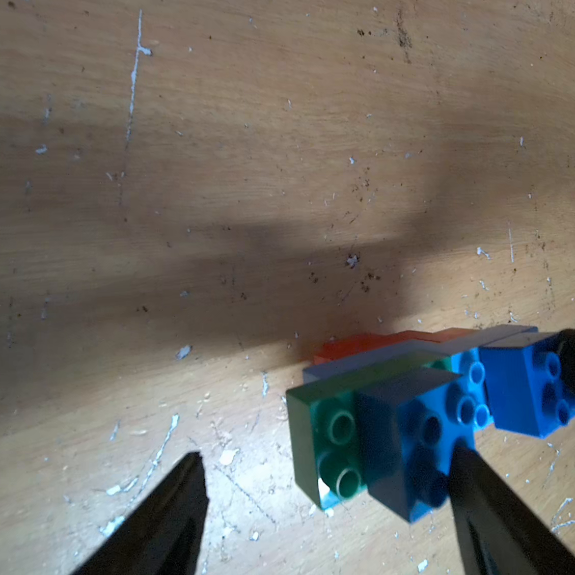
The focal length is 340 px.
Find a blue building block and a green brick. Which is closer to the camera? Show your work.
Blue building block: at (532, 402), depth ≈ 12.6 cm
Green brick: at (328, 476), depth ≈ 9.5 cm
Depths: 9.5 < 12.6
Answer: green brick
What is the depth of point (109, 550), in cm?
6.7
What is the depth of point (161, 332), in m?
0.153
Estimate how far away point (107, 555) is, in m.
0.066
